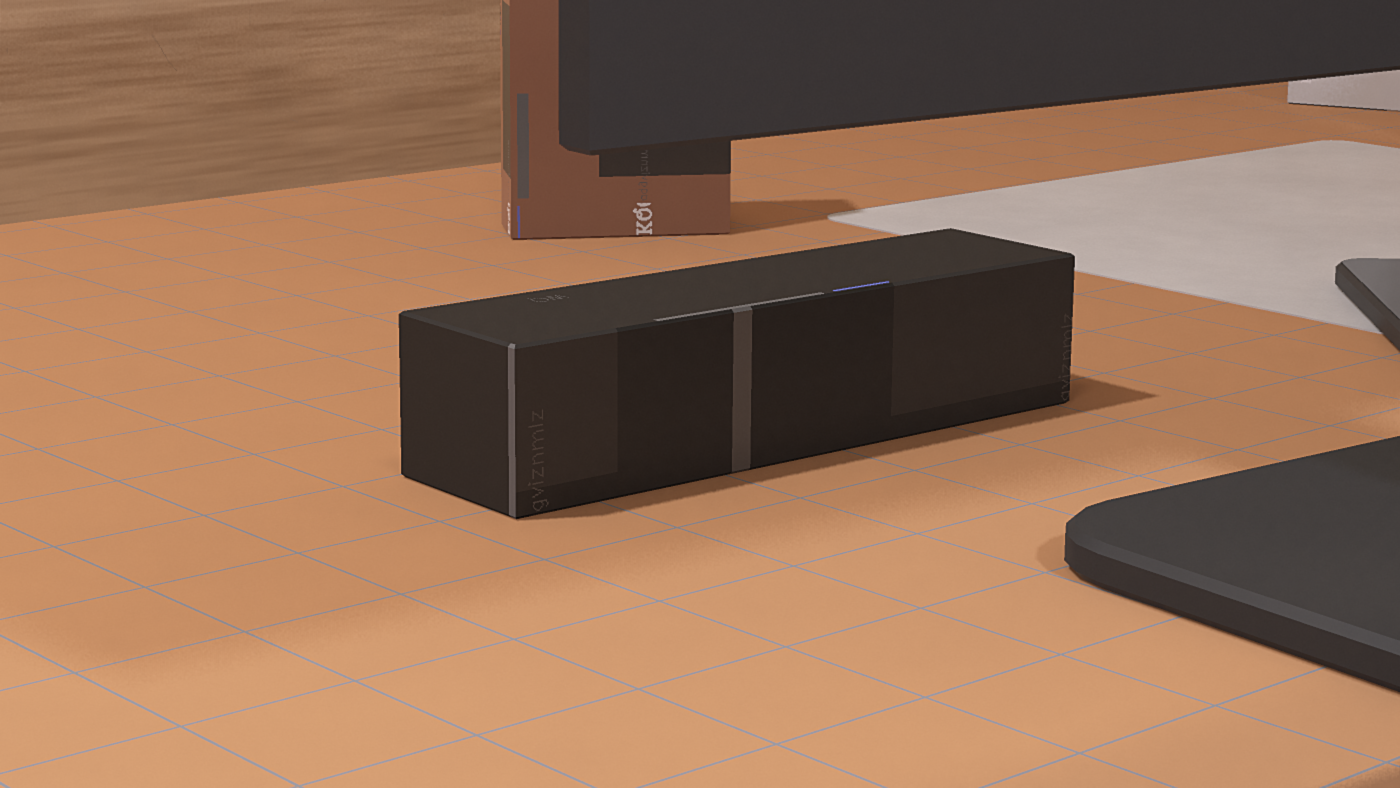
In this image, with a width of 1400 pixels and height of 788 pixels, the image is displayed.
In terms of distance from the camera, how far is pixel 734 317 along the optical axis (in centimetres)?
67.6

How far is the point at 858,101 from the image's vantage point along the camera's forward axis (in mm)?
450

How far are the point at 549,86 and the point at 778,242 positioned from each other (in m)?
0.094

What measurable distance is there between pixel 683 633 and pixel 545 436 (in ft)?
0.301

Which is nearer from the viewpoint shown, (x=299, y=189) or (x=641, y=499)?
(x=641, y=499)

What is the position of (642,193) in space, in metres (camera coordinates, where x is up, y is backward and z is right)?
(0.069, -0.980, -0.020)

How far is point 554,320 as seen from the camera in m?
0.662

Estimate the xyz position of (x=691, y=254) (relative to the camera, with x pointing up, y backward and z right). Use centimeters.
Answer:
(4.7, -95.4, -0.3)

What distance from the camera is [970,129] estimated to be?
1.236m

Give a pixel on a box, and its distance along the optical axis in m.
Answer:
(727, 366), 0.677 m

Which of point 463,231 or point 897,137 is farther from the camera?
point 897,137

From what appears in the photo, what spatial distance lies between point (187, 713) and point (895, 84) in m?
0.178

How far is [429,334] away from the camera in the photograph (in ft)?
2.171

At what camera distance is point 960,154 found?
45.98 inches

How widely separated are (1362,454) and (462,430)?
0.691 feet

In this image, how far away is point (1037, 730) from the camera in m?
0.517

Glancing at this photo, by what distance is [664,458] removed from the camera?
26.39 inches
